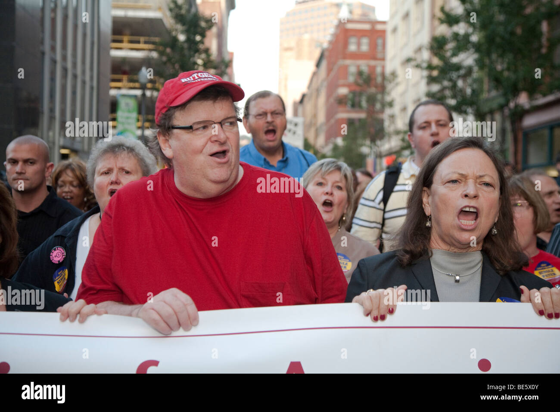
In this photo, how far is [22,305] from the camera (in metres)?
3.06

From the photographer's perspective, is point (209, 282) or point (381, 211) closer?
point (209, 282)

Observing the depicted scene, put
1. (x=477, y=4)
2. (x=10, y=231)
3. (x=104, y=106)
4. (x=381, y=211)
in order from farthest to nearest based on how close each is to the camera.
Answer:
(x=104, y=106)
(x=477, y=4)
(x=381, y=211)
(x=10, y=231)

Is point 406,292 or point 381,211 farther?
point 381,211

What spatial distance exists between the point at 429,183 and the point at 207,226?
1246mm

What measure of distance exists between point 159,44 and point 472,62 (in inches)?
513

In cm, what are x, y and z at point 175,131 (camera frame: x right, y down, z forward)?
(-49, -35, 287)

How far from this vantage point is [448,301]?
9.87ft

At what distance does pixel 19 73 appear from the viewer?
48.6ft

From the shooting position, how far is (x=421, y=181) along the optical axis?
3.32 metres

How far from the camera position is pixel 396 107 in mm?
48031

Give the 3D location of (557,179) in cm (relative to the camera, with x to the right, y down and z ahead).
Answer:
(399, -38, 880)

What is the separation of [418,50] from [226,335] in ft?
136

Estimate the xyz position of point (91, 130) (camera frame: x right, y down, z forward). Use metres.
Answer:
(-6.71, -2.68, 21.70)

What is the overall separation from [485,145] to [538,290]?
88 cm

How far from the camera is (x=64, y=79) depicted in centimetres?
2345

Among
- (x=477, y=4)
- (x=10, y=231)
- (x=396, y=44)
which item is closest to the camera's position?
(x=10, y=231)

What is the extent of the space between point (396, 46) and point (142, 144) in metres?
48.2

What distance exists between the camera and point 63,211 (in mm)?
5574

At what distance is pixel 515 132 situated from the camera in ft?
71.3

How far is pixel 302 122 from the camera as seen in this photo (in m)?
15.0

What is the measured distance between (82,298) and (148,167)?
1972 millimetres

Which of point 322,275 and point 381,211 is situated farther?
point 381,211
